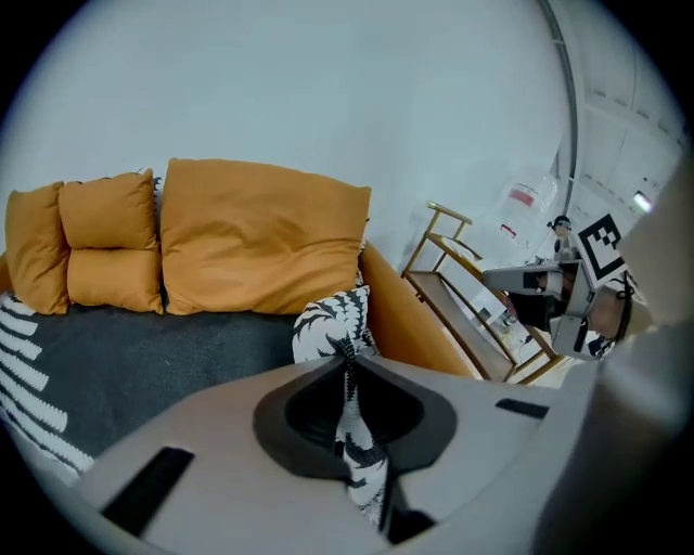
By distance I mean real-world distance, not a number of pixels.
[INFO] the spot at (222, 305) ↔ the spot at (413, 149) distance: 30 inches.
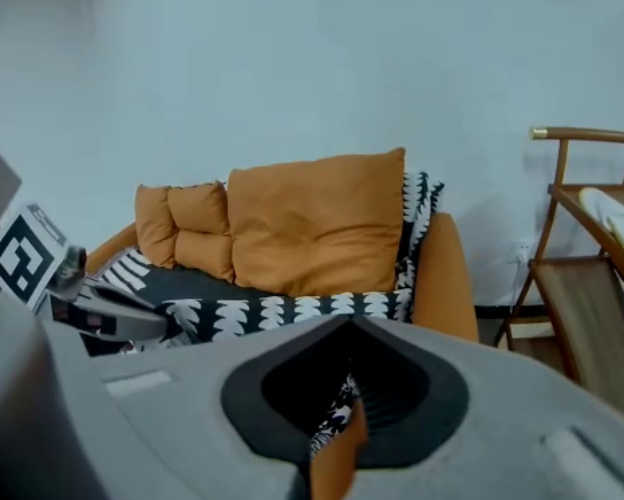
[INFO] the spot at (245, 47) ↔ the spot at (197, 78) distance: 9 inches.
